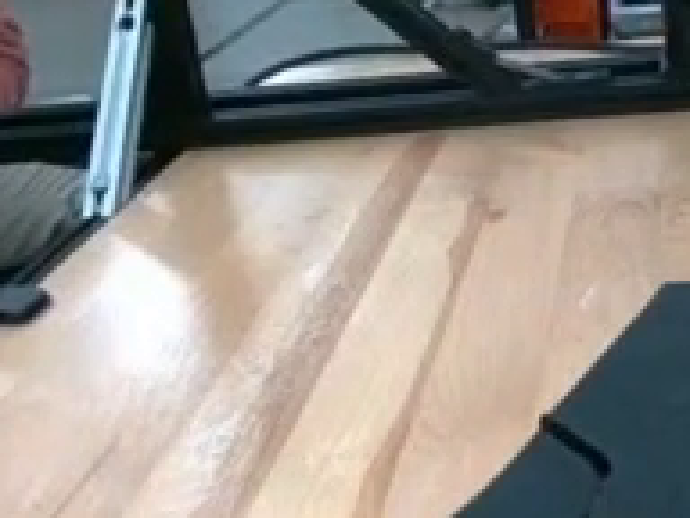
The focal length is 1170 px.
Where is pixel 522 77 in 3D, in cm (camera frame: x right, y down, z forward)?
(11.6, -11.8, 74.9)

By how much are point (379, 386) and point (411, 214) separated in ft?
0.574

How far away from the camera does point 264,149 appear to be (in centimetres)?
79.7

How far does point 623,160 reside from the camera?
663 mm

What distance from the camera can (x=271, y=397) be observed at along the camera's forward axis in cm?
49.8

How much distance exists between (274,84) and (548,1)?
2.029m

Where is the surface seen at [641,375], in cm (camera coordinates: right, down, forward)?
(2.1, 0.8, 8.1)

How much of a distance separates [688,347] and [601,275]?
1.512ft

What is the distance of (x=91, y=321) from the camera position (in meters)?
0.599

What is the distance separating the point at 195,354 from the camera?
21.46 inches

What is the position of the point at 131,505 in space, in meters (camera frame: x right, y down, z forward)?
(-0.072, 0.086, 0.448)

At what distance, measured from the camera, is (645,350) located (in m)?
0.085

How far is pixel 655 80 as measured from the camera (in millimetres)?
727

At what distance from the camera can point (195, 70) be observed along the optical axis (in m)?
0.808

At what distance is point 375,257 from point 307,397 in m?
0.129

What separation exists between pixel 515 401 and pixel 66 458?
17.4 centimetres

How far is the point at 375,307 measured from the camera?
55.3 cm

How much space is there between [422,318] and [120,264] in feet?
0.652
